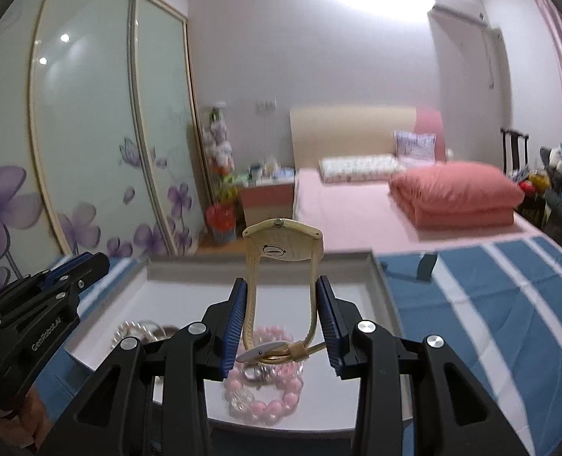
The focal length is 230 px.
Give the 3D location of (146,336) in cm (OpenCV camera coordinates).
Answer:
(-14.2, 11.5, 19.9)

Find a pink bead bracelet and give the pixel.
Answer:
[267, 392]

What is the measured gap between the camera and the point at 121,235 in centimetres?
109.7

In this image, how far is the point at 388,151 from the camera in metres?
1.857

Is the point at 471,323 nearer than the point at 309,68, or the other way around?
the point at 471,323

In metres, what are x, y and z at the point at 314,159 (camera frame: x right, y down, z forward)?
(0.292, -0.601, 1.978)

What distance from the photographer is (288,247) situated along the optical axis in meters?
0.139

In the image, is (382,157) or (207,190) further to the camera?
(207,190)

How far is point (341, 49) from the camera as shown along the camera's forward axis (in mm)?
1588

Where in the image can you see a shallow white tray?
[263, 268]

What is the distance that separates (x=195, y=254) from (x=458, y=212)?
3.512 feet

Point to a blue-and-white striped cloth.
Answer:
[510,320]

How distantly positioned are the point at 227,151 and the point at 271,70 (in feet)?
2.790

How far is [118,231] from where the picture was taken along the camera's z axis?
3.512 ft

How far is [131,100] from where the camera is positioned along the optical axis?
1101 mm

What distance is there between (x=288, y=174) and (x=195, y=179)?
0.838 metres

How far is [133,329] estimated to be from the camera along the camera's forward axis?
0.208 m

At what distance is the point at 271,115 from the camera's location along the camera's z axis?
192.4cm

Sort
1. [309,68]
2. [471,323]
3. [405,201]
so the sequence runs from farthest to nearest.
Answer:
[309,68], [405,201], [471,323]

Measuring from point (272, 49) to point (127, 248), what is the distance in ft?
6.466

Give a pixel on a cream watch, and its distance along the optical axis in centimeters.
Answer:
[282,244], 13.8 centimeters
